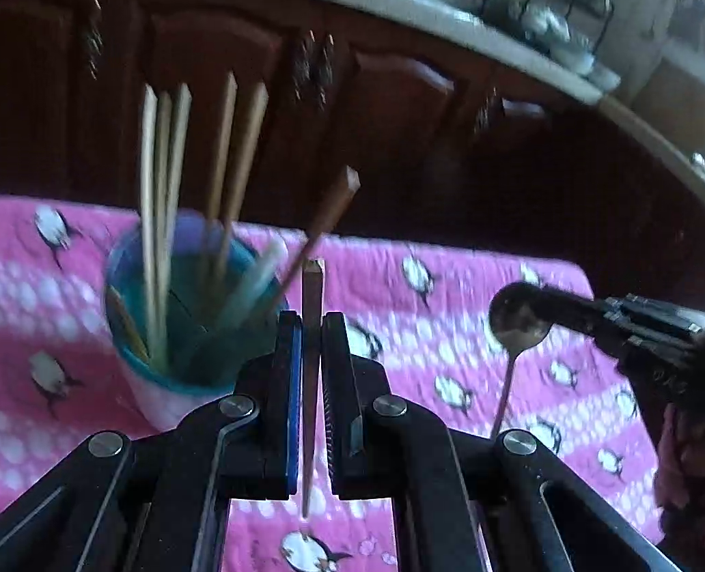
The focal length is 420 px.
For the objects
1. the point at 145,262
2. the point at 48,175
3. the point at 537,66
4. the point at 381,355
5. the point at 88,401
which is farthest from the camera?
the point at 537,66

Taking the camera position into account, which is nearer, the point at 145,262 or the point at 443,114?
the point at 145,262

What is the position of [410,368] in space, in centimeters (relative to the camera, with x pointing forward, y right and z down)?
(43.5, 6.1, 8.8)

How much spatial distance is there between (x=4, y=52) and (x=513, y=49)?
1.048 meters

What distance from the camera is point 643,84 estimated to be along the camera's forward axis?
4.049 ft

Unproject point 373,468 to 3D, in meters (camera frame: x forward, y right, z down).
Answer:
(0.075, 0.005, 0.035)

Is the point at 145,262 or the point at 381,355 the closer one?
the point at 145,262

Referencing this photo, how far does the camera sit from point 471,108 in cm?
88.5

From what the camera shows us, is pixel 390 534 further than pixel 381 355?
No

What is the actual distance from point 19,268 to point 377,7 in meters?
0.697

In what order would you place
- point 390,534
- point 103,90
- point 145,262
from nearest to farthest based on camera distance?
1. point 145,262
2. point 390,534
3. point 103,90

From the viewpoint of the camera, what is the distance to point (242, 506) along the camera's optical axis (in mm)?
281

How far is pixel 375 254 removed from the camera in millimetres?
459

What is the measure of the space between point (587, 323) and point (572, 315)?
0.010 metres

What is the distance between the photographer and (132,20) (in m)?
0.540

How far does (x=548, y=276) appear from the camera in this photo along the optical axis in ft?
1.891

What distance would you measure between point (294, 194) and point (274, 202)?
0.163ft

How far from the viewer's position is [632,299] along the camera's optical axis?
0.237m

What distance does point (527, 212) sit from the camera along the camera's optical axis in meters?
1.220

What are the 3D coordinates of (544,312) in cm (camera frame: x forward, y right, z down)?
(22.4, 11.0, 1.8)

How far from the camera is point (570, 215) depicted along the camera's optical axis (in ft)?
3.568

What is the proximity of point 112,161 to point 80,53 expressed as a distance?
0.245 metres

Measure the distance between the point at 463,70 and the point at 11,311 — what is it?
0.900 m
